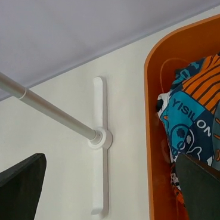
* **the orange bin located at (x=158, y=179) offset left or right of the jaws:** 6.7 cm to the right
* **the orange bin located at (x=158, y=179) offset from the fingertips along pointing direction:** 7.7 cm
